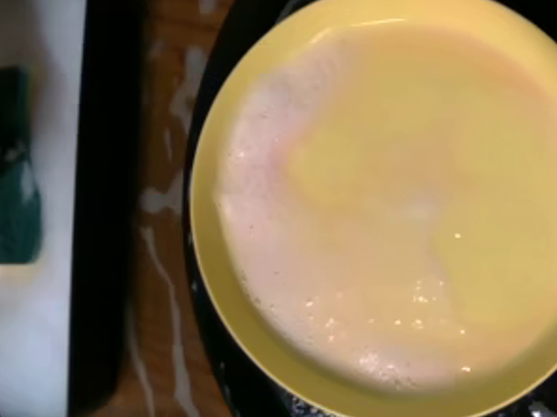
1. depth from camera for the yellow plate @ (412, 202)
~265 mm
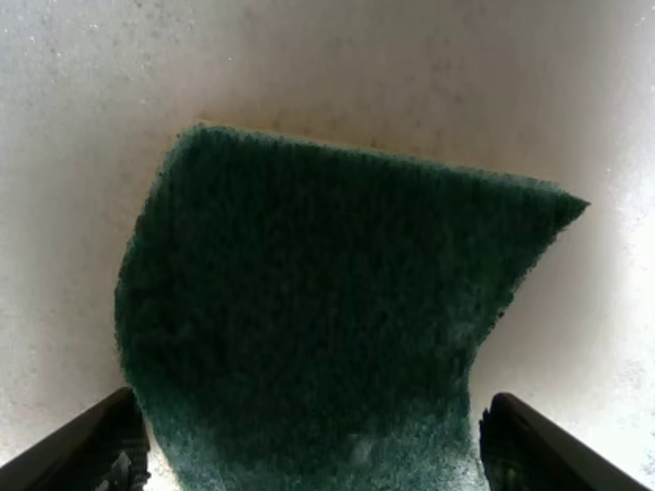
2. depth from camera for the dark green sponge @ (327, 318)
~84 mm
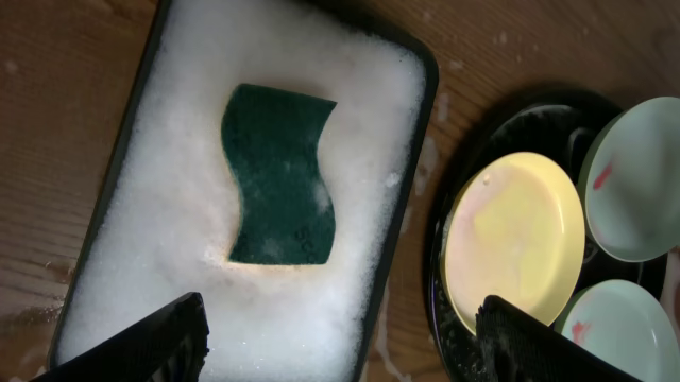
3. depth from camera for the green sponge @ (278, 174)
~223 mm
